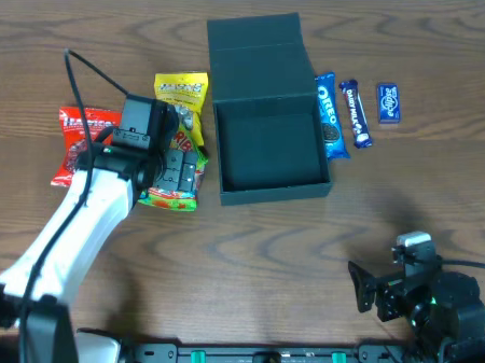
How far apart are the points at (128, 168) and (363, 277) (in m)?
0.379
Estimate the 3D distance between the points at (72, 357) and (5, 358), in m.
0.057
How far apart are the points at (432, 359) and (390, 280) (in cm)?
11.7
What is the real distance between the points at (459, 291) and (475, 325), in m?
0.043
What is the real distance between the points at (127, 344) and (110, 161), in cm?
30.2
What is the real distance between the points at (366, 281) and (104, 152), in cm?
40.9
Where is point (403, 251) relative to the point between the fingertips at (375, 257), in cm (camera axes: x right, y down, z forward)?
4.7, -1.0, 0.4
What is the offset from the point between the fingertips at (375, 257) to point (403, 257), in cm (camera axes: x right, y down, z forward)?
4.9, 0.1, 0.8
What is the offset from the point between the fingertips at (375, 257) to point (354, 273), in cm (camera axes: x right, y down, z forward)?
-4.1, 1.9, -2.6
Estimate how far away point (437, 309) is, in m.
0.612
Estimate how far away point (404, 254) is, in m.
0.812
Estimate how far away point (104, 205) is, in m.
0.525
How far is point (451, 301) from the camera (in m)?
0.593
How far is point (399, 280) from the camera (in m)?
0.713
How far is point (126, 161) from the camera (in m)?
0.578
